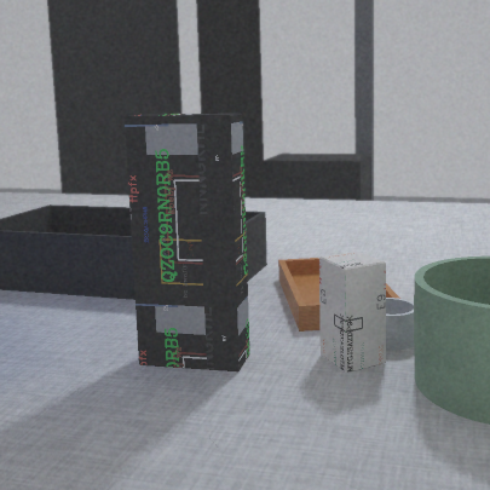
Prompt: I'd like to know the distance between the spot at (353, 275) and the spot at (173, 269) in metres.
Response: 0.100

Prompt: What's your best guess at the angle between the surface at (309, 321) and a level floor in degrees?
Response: 90

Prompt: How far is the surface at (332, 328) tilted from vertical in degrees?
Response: 0

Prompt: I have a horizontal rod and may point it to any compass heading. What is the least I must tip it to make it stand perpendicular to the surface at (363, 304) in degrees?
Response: 0

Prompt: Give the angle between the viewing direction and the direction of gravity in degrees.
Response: 76

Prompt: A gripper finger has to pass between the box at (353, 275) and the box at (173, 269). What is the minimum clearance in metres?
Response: 0.042

